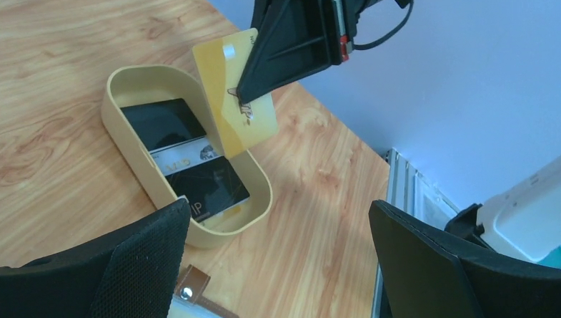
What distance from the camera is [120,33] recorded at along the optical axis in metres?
0.371

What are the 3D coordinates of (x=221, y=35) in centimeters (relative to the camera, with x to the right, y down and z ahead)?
(-9.4, -19.7, 49.7)

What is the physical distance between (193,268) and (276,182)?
0.528ft

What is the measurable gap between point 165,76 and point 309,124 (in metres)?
0.241

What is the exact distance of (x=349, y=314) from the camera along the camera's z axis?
338 mm

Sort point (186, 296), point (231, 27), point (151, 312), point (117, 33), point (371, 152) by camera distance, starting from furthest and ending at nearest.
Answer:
point (371, 152), point (231, 27), point (117, 33), point (186, 296), point (151, 312)

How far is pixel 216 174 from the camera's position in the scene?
32.4 centimetres

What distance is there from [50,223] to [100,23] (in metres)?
0.250

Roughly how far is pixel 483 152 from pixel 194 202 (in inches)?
21.90

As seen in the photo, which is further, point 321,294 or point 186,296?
point 321,294

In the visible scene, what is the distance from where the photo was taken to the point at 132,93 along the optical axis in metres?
0.322

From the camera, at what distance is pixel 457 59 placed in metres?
0.513

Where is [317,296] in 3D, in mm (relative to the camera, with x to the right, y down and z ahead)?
(40, 148, 327)

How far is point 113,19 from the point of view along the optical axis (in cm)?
37.6

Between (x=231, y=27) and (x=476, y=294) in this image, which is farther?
(x=231, y=27)

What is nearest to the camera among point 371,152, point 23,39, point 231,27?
point 23,39

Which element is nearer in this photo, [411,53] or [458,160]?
[411,53]

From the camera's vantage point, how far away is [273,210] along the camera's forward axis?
1.175 ft

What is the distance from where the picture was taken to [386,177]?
55.5cm

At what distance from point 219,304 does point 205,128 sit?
0.185 meters

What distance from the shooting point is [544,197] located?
10.45 inches

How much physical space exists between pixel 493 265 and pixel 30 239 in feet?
0.882

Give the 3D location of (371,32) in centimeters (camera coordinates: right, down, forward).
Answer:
(15.5, -21.6, 53.1)
